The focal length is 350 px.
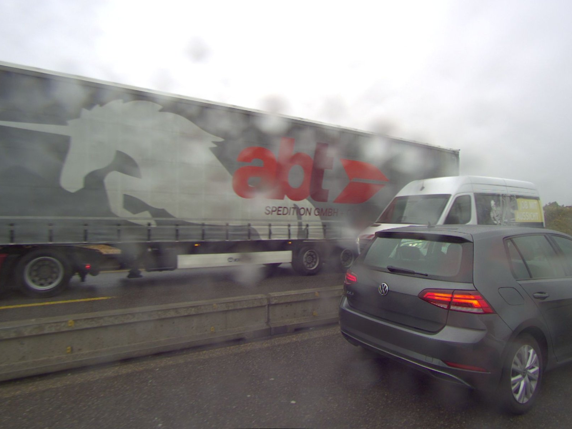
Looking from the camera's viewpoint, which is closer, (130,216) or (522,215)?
(130,216)

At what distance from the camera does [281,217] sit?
9.15 meters

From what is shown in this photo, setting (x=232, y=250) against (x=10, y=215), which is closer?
(x=10, y=215)

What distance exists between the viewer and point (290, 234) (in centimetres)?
945

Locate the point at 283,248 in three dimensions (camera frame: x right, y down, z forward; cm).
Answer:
(-7, 86, 934)

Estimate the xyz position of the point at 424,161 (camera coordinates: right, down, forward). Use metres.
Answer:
(4.70, -1.74, 12.16)

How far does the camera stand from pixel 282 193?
9.30 meters

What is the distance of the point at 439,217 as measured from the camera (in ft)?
27.9

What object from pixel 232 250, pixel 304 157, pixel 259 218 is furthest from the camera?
pixel 232 250

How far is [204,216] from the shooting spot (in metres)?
8.03

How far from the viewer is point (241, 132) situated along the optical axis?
8.46 meters

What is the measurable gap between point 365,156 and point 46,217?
830 centimetres

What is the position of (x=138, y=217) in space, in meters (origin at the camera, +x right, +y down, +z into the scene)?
(-3.10, 0.07, 7.28)

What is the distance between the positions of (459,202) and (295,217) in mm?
4778

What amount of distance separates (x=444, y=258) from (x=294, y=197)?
6846 mm

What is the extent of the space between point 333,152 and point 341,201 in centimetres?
137

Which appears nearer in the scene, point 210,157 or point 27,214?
point 27,214

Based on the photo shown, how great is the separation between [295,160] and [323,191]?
1198 millimetres

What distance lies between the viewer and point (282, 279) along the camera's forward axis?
9.18 meters

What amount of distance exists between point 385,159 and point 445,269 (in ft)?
29.6

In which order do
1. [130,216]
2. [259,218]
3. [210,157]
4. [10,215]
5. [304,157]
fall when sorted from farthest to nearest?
1. [304,157]
2. [259,218]
3. [210,157]
4. [130,216]
5. [10,215]

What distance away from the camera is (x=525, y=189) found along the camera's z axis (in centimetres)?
992

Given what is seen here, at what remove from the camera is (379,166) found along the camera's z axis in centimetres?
1101
